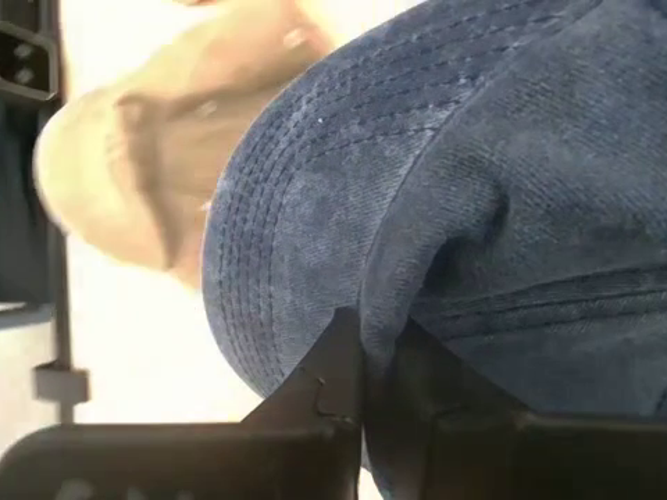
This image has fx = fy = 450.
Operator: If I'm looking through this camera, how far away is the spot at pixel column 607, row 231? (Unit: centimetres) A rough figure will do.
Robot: ~10 cm
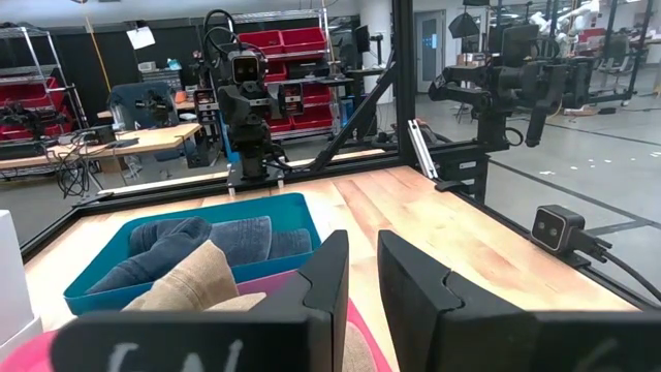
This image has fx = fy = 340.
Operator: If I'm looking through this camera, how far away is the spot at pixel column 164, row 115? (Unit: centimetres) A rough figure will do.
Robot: ~264 cm
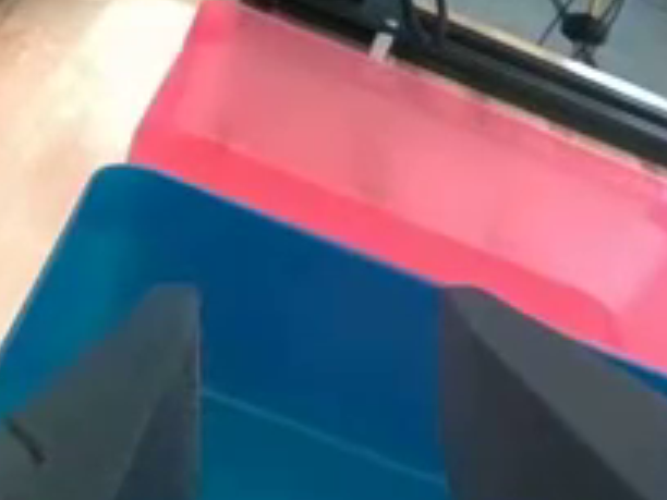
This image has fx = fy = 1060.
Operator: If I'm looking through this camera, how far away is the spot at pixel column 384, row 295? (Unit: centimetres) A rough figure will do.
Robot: ~35 cm
